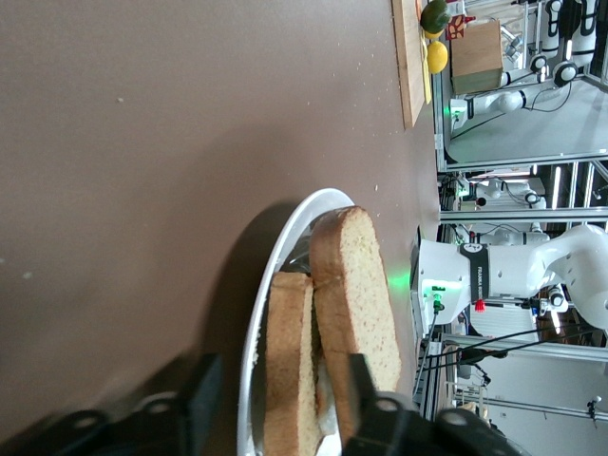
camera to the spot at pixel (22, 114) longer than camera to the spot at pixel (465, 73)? no
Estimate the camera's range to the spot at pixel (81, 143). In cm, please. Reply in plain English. Roughly 11.7 cm.
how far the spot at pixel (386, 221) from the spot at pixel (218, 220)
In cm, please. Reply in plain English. They're about 38.5 cm apart.
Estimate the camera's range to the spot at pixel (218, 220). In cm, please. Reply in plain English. Maybe 18.0 cm.
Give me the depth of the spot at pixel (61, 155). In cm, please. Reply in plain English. Somewhere near 11.1 cm.
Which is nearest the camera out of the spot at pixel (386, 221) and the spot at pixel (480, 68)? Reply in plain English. The spot at pixel (386, 221) is closer to the camera.
